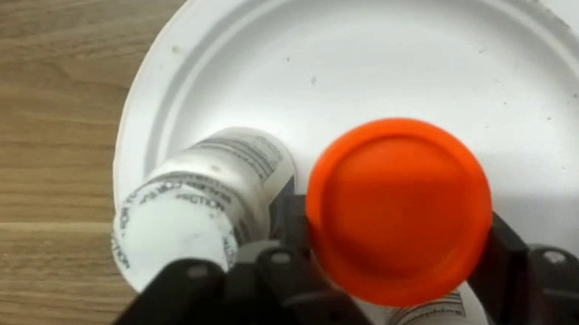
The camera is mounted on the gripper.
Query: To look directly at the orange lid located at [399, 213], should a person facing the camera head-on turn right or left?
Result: left
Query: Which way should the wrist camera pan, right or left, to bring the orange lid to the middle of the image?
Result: right
